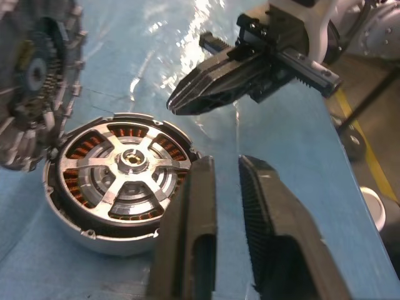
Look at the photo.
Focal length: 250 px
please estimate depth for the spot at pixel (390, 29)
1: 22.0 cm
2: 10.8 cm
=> 1
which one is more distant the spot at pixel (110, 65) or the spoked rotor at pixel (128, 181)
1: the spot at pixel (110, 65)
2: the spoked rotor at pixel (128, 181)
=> 1
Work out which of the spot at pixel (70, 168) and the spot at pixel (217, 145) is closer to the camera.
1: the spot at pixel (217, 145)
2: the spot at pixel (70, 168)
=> 2
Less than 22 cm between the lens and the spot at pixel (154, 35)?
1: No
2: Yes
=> 1
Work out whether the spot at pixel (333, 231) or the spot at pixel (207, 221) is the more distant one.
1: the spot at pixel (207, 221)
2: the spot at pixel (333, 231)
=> 2
